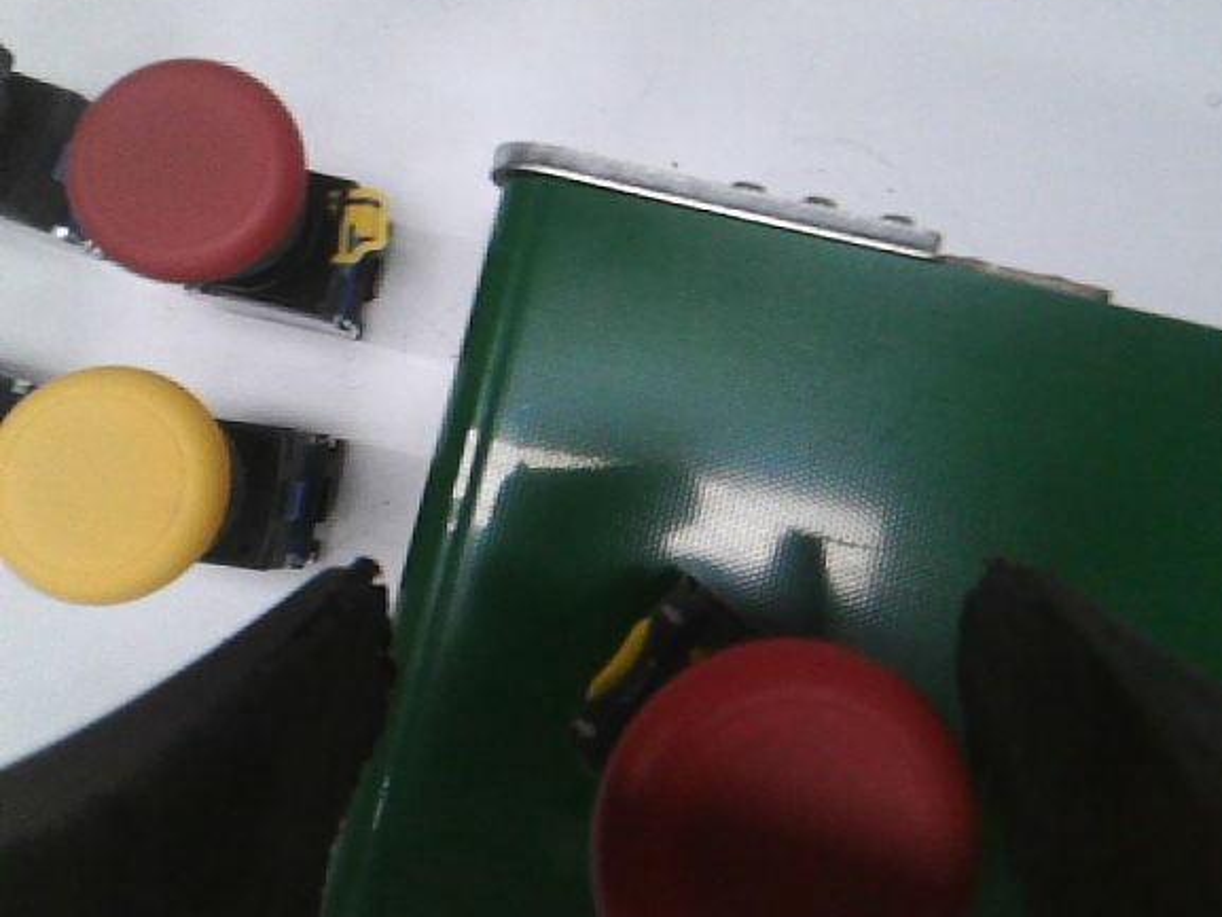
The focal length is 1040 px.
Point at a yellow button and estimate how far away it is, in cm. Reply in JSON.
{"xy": [115, 458], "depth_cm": 17.0}
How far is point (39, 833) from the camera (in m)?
0.062
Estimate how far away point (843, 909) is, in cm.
10.6
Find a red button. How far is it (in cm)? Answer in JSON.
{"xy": [185, 172], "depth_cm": 17.6}
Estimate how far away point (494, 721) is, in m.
0.175
